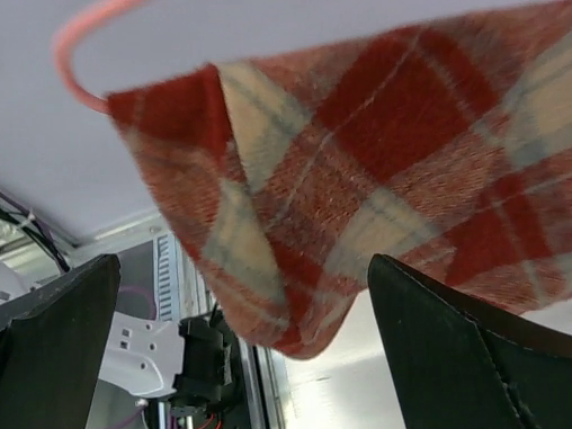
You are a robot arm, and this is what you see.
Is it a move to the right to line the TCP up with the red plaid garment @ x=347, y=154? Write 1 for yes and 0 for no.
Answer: 1
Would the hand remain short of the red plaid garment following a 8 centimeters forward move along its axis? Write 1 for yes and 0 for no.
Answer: 0
